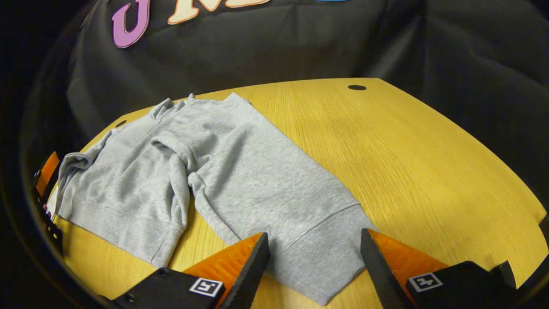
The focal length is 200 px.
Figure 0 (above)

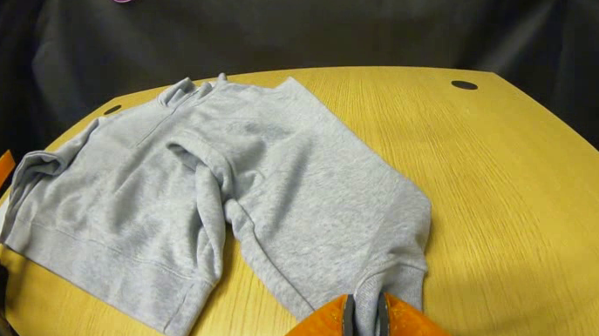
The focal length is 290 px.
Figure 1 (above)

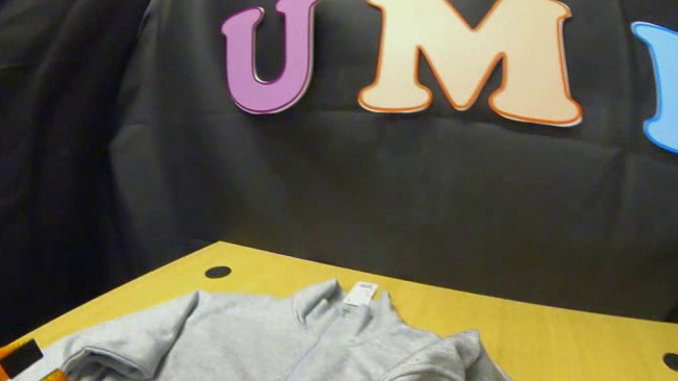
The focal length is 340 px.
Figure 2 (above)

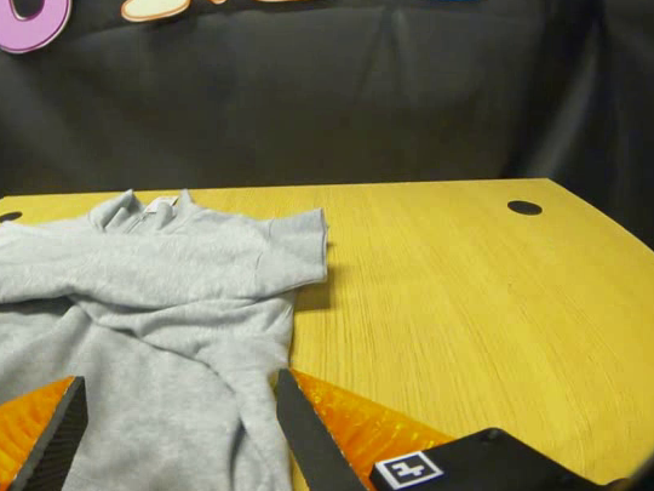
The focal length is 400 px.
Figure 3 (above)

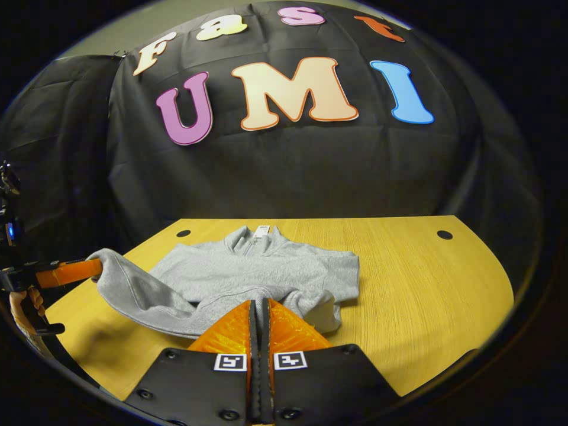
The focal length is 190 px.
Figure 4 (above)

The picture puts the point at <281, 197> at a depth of 65.7 centimeters.
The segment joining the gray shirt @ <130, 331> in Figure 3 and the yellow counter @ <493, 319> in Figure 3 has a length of 30.6 centimeters.
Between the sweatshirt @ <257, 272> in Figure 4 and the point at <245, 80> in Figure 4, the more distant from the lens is the point at <245, 80> in Figure 4.
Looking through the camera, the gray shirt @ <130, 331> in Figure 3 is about 28.0 centimeters away.
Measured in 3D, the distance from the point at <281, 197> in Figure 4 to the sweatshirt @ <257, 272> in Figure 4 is 36.8 centimeters.
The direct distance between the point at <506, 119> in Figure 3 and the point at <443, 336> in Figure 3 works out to 53.3 centimeters.
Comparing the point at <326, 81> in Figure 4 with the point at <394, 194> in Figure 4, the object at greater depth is the point at <394, 194> in Figure 4.
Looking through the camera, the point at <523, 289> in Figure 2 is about 51.9 centimeters away.
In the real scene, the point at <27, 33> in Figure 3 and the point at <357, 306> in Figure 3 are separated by 79.6 centimeters, point to point.
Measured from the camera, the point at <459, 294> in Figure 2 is 56.0 centimeters away.
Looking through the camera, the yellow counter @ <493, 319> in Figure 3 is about 31.3 centimeters away.
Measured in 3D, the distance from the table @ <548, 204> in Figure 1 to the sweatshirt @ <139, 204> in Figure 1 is 42.3 centimeters.
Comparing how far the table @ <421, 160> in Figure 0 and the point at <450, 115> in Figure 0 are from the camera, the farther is the point at <450, 115> in Figure 0.
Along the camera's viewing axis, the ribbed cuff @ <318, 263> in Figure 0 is 12.8 centimeters out.
